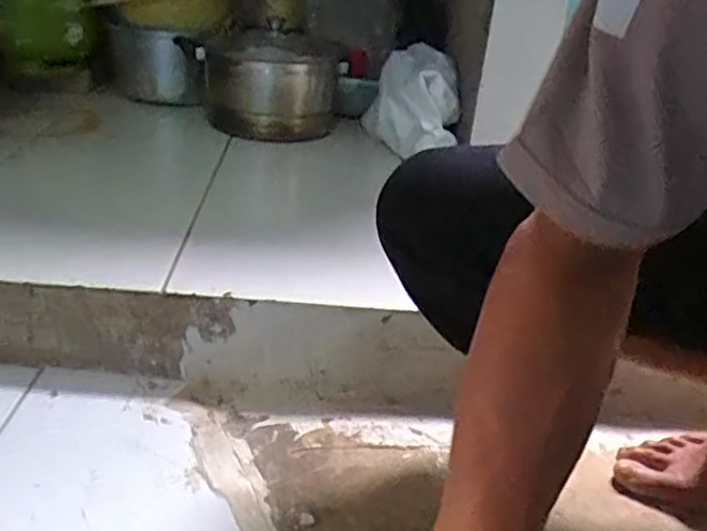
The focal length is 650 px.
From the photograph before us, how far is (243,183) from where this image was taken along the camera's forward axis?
117.1cm

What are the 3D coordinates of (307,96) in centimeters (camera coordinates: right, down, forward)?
(-8.2, -29.8, 116.7)

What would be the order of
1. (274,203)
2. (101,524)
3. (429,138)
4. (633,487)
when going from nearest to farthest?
1. (101,524)
2. (633,487)
3. (429,138)
4. (274,203)

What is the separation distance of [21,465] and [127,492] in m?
0.096

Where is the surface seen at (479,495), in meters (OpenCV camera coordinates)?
(0.064, 0.116, 0.329)

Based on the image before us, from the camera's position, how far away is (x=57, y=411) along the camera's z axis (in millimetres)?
621

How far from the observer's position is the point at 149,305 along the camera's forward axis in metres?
0.672

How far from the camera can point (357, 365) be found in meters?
0.696

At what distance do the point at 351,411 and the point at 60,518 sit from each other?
301mm

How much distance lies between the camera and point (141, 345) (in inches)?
26.85

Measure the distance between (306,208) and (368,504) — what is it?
2.563ft

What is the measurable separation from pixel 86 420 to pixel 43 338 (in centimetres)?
10.4

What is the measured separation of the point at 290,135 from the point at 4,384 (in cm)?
68.8

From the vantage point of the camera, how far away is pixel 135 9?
119.6 centimetres

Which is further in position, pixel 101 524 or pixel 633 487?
pixel 633 487

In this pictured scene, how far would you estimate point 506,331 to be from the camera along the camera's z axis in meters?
0.361

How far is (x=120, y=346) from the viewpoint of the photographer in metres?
0.678

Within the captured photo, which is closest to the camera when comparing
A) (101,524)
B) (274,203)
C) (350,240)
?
(101,524)

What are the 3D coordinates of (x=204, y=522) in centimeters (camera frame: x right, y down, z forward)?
(-12.4, 21.4, 53.4)

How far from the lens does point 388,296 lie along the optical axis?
1550 mm

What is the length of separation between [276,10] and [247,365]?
31.13 inches

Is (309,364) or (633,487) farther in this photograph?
(309,364)

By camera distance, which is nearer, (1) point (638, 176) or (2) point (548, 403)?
(1) point (638, 176)
